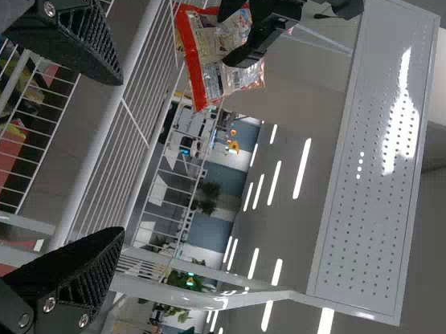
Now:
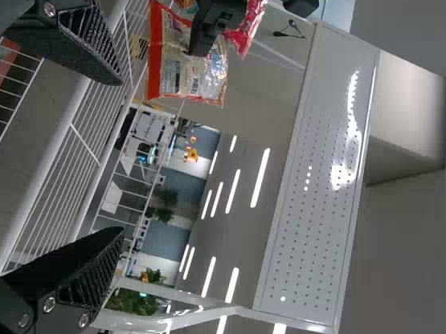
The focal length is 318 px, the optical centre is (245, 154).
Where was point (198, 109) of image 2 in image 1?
[239, 99]
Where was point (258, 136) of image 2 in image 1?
[300, 125]
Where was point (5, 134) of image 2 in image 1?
[61, 120]
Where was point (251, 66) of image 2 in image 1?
[292, 51]
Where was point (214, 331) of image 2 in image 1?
[259, 319]
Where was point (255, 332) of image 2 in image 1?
[301, 324]
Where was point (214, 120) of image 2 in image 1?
[256, 109]
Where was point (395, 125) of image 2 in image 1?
out of view
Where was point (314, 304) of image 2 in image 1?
[372, 291]
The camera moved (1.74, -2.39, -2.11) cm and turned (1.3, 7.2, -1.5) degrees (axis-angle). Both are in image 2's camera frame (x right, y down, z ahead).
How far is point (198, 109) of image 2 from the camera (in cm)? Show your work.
Match in image 1: (239, 99)
Lens distortion: small
Corrected for the turn = (239, 99) rotated by (-1.3, -7.2, 1.5) degrees = (200, 105)
Shift in y = 105 - 109 = -4 px, too small to triangulate
Estimated depth ~ 224.3 cm
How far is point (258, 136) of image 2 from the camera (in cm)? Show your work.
Match in image 1: (300, 125)
Lens distortion: small
Corrected for the turn = (300, 125) rotated by (-1.3, -7.2, 1.5) degrees = (260, 134)
Shift in x = 260 - 258 = 2 px, too small to triangulate
Estimated depth ~ 244.7 cm
